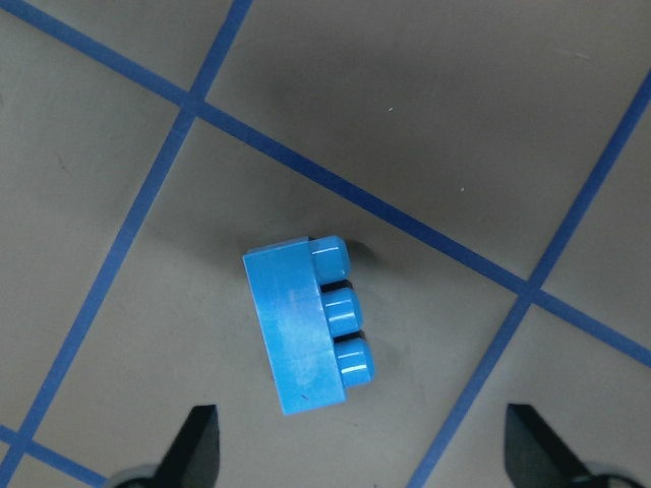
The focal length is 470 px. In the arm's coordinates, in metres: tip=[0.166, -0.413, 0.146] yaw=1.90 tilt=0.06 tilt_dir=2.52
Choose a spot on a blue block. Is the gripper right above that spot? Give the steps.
Blue block: at (301, 317)
Where the gripper would land: (343, 332)
Offset right in the picture ≈ -0.023 m
Offset up in the picture ≈ 0.011 m
Picture right, in the arm's axes = (cos(yaw), sin(yaw)) = (cos(1.90), sin(1.90)) = (-0.323, 0.946)
Picture up, in the arm's axes = (-sin(yaw), cos(yaw)) = (-0.946, -0.323)
Move = offset right × picture right + offset up × picture up = -0.023 × (-0.323, 0.946) + 0.011 × (-0.946, -0.323) = (-0.003, -0.025) m
Goal = tip + move = (0.166, -0.413) + (-0.003, -0.025) = (0.163, -0.438) m
Distance to move = √((-0.003)² + (-0.025)²) = 0.025 m
Lined up (within 0.02 m)? 0.025 ≥ 0.02, so no
